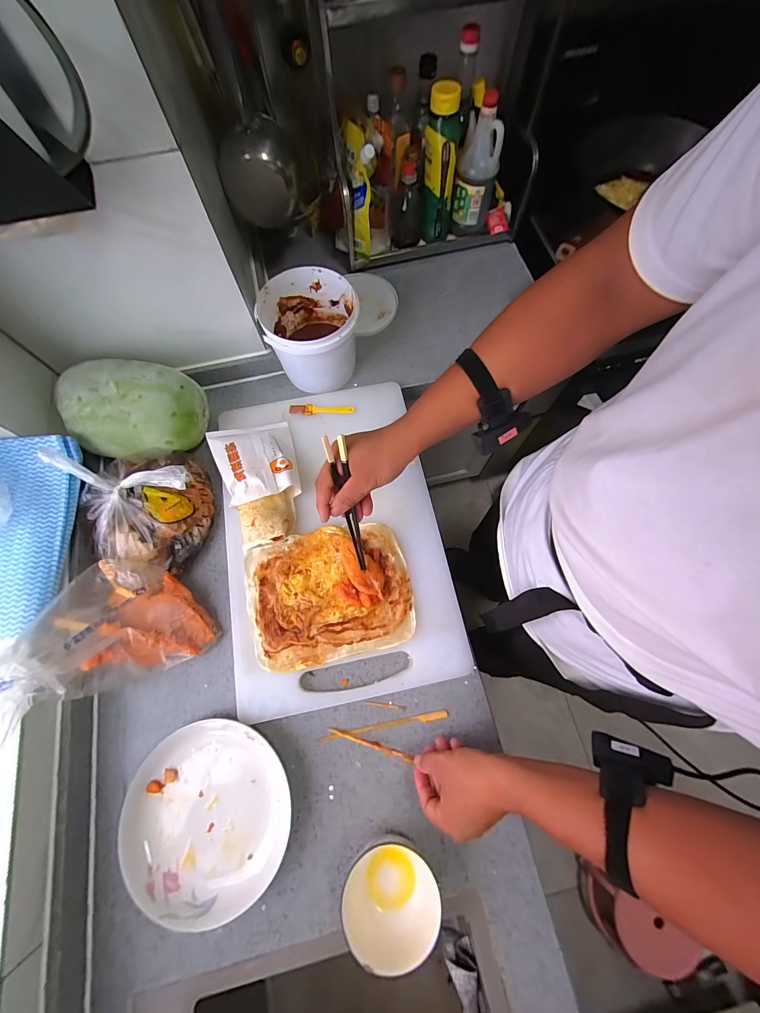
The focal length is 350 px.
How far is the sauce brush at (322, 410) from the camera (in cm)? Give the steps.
Edge pixels: (289, 409), (356, 409)
Actual span across the line of sight ≈ 12.8 cm
Span in the image = 356 - 289 = 67 px
Depth = focal length * actual span / span in the image = 350 * 12.8 / 67 = 66.9 cm
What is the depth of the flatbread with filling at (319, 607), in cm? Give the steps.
Edge pixels: (250, 618), (409, 572)
Actual span across the line of sight ≈ 26.0 cm
Span in the image = sqrt((409 - 250)^2 + (618 - 572)^2) = 166 px
Depth = focal length * actual span / span in the image = 350 * 26.0 / 166 = 54.8 cm
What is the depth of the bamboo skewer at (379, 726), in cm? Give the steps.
Edge pixels: (321, 738), (448, 716)
Actual span across the line of sight ≈ 18.9 cm
Span in the image = sqrt((448 - 321)^2 + (738 - 716)^2) = 129 px
Depth = focal length * actual span / span in the image = 350 * 18.9 / 129 = 51.3 cm
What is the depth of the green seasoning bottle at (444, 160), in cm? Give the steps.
Edge pixels: (448, 78), (428, 243)
Actual span across the line of sight ≈ 33.2 cm
Span in the image = sqrt((448 - 428)^2 + (243 - 78)^2) = 166 px
Depth = focal length * actual span / span in the image = 350 * 33.2 / 166 = 70.0 cm
